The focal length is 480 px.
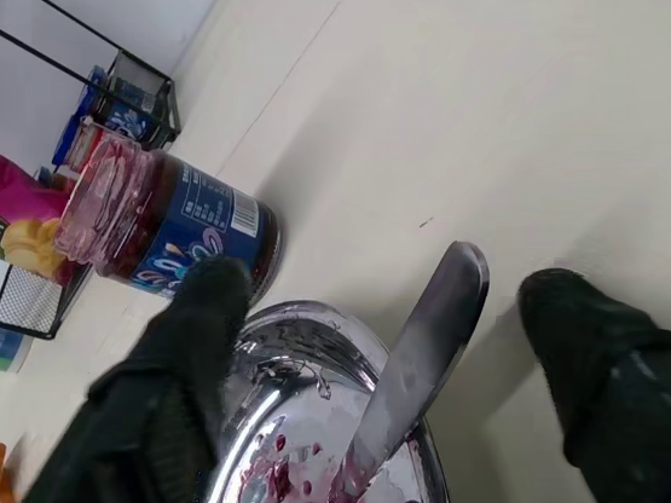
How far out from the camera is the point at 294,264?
20.2cm

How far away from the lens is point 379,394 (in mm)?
95

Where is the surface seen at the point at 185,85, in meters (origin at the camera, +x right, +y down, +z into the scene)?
(-0.169, -0.188, 0.537)

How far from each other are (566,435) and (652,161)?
64mm

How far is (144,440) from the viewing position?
2.61 inches

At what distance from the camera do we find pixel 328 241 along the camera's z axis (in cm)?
18.9

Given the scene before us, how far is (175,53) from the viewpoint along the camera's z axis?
2.080ft

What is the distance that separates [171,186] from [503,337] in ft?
0.45

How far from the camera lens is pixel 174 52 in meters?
0.63

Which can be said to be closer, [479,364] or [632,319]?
[632,319]

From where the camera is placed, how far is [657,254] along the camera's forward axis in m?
0.10

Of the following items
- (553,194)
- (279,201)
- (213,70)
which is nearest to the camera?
(553,194)

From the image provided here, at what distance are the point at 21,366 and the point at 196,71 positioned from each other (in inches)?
18.35

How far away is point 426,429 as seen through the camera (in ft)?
0.33

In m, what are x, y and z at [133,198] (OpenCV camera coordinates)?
(-0.077, -0.020, 0.182)

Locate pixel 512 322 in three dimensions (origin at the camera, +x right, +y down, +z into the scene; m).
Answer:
(0.042, 0.017, 0.113)

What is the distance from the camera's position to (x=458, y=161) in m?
0.15

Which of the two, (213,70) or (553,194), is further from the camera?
(213,70)

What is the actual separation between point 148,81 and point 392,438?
22.97 inches

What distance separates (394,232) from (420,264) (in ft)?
0.06

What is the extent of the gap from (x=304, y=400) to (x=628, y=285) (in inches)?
4.11

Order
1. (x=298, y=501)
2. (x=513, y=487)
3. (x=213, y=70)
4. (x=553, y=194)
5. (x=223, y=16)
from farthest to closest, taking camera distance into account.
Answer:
(x=223, y=16), (x=213, y=70), (x=298, y=501), (x=553, y=194), (x=513, y=487)

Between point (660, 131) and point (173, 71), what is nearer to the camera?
point (660, 131)
